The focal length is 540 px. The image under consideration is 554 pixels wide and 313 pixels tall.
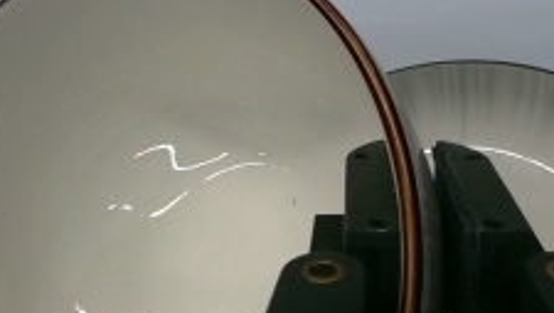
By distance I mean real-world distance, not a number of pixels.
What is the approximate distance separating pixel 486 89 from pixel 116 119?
0.12 metres

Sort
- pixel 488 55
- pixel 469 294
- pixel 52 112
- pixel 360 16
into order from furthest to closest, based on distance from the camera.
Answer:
pixel 360 16 → pixel 488 55 → pixel 52 112 → pixel 469 294

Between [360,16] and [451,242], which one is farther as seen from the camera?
[360,16]

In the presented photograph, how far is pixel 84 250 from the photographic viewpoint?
0.583ft

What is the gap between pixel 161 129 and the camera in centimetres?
17.0

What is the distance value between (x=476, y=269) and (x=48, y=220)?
5.64 inches

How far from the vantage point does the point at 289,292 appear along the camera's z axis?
0.07 meters

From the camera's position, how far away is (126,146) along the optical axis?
173 mm

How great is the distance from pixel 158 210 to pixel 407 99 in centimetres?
9.7

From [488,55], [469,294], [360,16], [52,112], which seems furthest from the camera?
[360,16]

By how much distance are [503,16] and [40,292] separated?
0.690 feet

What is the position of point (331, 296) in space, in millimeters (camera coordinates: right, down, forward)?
(7, 17, 66)

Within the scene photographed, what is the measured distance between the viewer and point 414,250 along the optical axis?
0.248 ft

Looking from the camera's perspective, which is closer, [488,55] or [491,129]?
[491,129]

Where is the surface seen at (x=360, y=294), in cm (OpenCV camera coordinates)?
(1.0, 1.7, 6.5)

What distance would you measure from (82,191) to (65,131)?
0.74 inches

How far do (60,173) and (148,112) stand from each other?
3.4 centimetres

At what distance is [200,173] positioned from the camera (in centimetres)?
17.0

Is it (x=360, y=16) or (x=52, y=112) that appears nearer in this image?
(x=52, y=112)

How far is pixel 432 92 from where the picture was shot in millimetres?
195

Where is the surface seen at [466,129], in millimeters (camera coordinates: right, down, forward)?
(71, -10, 192)

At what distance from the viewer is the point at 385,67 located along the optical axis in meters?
0.24

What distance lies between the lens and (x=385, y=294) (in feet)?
0.25
